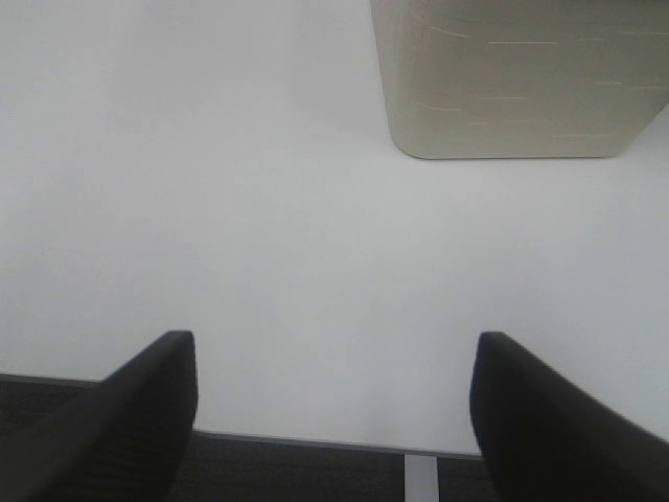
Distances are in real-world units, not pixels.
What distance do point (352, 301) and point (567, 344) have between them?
0.15 meters

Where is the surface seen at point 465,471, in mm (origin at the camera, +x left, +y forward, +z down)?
(-82, 330, 149)

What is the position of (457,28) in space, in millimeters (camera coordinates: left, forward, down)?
(-74, 319, -124)

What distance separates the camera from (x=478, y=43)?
32.9cm

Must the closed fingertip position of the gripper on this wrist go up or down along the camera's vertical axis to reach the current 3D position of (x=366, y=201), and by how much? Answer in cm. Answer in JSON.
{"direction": "up", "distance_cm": 5.7}

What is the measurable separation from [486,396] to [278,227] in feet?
1.00

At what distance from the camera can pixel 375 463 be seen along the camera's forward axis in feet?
1.10

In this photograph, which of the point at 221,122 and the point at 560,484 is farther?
the point at 221,122

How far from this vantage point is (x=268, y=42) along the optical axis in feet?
1.66

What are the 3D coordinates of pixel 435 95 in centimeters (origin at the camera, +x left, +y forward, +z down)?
(-7.2, 37.6, -9.8)

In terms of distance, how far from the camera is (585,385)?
34.8 cm

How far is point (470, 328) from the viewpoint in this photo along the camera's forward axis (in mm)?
368

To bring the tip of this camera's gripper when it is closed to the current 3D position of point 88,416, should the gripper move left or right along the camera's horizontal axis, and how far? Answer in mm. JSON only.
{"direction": "left", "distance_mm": 38}

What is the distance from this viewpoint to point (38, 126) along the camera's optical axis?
44.0 centimetres

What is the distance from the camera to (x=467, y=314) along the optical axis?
0.37 metres

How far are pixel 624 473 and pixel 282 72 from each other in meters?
0.47

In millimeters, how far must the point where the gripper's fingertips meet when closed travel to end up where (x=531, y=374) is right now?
44

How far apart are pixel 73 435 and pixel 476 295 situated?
338 mm

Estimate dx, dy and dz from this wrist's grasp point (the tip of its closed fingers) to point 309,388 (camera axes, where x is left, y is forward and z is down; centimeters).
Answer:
(1.6, 22.0, 7.0)

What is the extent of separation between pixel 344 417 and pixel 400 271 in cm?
11.4

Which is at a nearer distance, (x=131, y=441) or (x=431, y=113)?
(x=131, y=441)

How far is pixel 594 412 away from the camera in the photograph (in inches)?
3.33

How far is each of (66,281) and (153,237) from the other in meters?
0.07

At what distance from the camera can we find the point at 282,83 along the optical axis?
1.578 ft

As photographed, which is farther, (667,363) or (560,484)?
(667,363)
